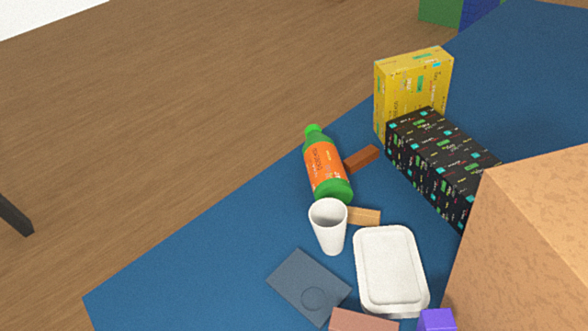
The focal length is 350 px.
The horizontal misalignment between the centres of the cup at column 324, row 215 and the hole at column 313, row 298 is 8.2 centimetres.
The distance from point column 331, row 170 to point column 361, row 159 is 8.2 centimetres.
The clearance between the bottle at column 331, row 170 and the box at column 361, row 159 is 0.6 centimetres.
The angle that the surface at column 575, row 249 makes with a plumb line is 90°.
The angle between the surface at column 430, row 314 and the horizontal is 0°.
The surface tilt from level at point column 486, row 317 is 90°.
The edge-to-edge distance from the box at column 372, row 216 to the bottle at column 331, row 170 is 1.2 centimetres.
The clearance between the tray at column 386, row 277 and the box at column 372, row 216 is 0.8 centimetres.
